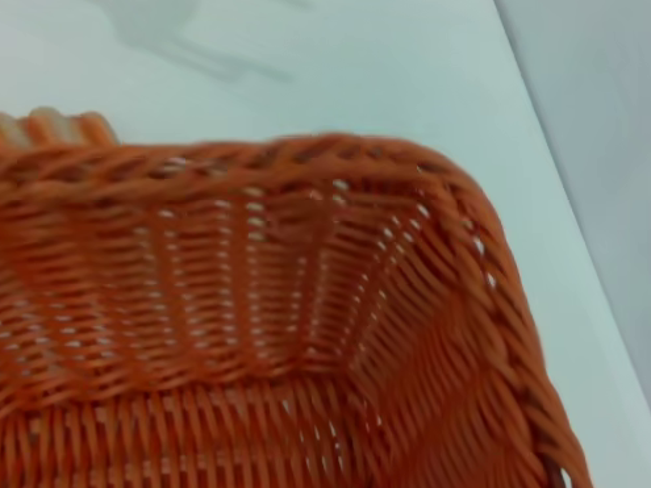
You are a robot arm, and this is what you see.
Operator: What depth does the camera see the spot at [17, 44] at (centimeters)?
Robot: Around 38.8 cm.
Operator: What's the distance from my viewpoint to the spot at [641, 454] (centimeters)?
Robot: Around 34.4 cm.
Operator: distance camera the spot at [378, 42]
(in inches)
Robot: Around 18.6 in.
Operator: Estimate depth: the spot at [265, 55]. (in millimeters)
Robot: Around 435 mm.
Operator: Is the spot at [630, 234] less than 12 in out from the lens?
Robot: No.
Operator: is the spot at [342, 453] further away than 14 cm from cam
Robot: Yes.
